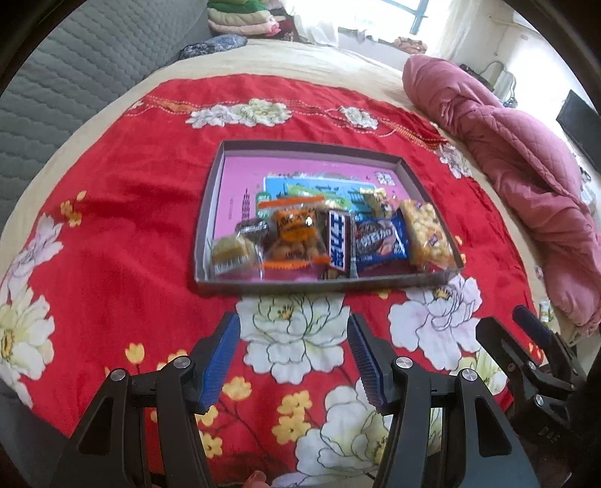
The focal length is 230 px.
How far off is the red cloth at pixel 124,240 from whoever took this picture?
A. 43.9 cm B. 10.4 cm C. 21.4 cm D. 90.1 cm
C
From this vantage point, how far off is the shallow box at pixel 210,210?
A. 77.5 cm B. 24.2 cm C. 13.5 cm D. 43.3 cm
B
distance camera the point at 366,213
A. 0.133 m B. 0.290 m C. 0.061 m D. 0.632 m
B
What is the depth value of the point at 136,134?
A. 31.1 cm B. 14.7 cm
A
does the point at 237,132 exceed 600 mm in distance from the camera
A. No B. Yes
A
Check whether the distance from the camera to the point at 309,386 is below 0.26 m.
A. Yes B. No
A
